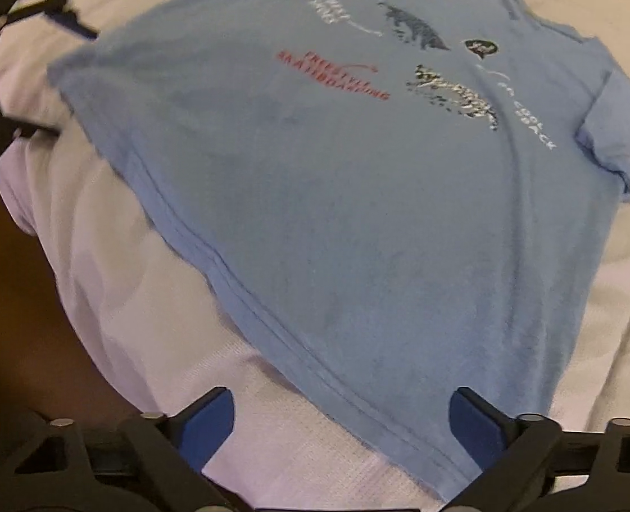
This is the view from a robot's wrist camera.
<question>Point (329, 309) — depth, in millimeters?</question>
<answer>221 millimetres</answer>
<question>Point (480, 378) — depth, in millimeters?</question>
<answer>211 millimetres</answer>
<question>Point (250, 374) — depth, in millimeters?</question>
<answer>213 millimetres</answer>
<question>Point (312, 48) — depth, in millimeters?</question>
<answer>312 millimetres</answer>
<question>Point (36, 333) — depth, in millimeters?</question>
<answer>670 millimetres</answer>
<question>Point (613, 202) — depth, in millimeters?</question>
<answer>291 millimetres</answer>
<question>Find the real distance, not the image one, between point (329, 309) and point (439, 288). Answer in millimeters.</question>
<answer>65 millimetres</answer>
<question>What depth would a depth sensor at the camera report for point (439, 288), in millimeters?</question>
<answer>229 millimetres</answer>
